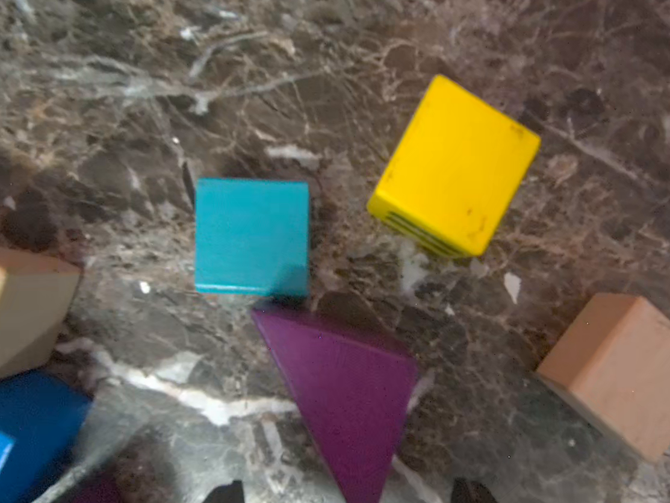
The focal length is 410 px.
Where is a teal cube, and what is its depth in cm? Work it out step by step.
Position in the image: (252, 217)
Edges: (196, 236), (308, 239)
Size in pixels = sqrt((308 - 196)^2 + (239 - 236)^2) = 112 px
Real size: about 3.0 cm
Depth = focal length * real size / size in pixels = 410 * 3.0 / 112 = 11.0 cm
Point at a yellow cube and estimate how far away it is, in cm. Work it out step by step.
Position in the image: (465, 152)
Edges: (399, 143), (509, 201)
Size in pixels = sqrt((509 - 399)^2 + (201 - 143)^2) = 124 px
Real size: about 2.8 cm
Depth = focal length * real size / size in pixels = 410 * 2.8 / 124 = 9.3 cm
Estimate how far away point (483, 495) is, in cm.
8.8
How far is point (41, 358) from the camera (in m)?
0.116
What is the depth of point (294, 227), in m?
0.107
